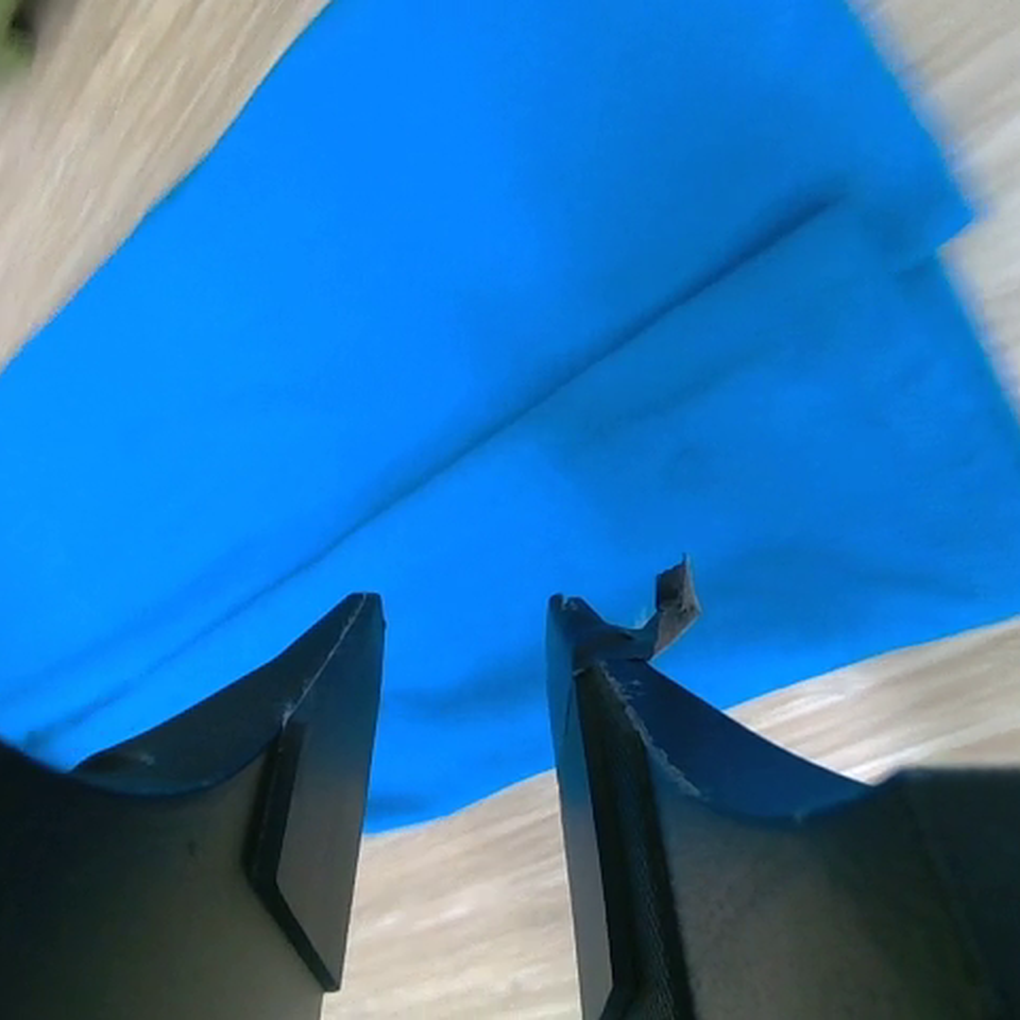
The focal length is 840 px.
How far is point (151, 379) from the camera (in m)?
0.286
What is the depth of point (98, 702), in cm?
35.0
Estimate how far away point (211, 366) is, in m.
0.273
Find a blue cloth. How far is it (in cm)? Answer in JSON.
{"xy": [542, 298], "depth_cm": 21.6}
